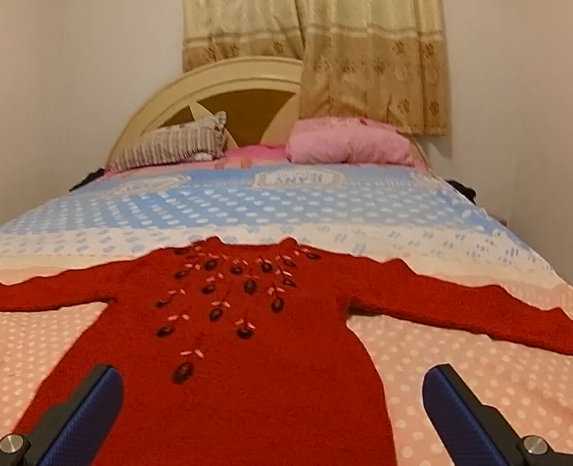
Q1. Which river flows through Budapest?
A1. The Danube flows through Budapest.

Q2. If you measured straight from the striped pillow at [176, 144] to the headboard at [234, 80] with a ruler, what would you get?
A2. My estimate is 1.7 ft.

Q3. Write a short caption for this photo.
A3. A red garment lies spread out on a bed with a patterned cover, in front of a curved headboard.

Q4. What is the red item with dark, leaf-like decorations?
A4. A long-sleeved garment

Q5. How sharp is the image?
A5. Slightly soft and grainy

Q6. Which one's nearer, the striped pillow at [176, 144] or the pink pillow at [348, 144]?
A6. It's the pink pillow.

